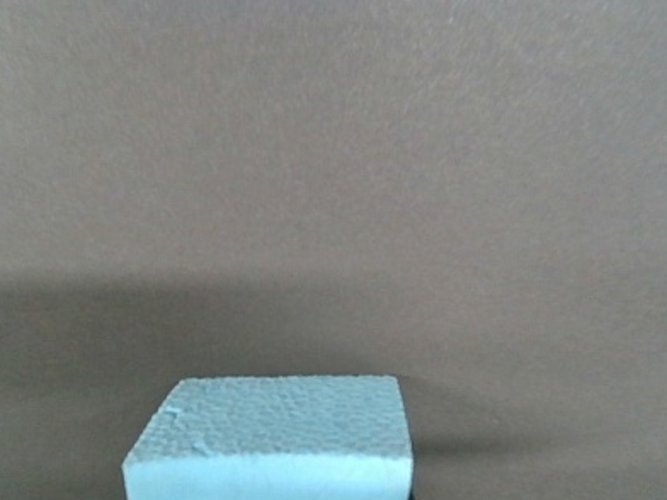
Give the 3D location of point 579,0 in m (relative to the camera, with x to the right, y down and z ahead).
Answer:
(0.061, -0.061, 0.169)

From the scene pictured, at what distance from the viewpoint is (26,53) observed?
0.542ft

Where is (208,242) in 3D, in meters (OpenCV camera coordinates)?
(-0.033, -0.002, 0.173)

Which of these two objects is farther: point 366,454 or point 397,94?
point 397,94

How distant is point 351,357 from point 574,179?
75 millimetres

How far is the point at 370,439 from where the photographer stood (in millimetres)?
133

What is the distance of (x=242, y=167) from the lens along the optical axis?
17.1 centimetres

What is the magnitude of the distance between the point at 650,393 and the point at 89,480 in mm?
159

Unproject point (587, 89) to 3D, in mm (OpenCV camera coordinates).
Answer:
(64, -40, 172)

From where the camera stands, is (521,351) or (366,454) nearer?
(366,454)

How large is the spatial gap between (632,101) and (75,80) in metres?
0.14

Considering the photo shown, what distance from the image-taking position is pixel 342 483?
12.5 centimetres

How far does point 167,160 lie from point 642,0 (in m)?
0.12

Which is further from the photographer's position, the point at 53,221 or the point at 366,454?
the point at 53,221

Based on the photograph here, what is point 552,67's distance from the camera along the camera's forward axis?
17.1 cm

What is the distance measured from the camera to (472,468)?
183mm

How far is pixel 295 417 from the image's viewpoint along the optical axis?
0.14 m

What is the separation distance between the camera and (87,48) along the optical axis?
0.543 ft

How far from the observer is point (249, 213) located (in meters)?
0.17

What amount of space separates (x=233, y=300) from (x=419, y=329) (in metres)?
0.05

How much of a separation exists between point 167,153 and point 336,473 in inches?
3.63
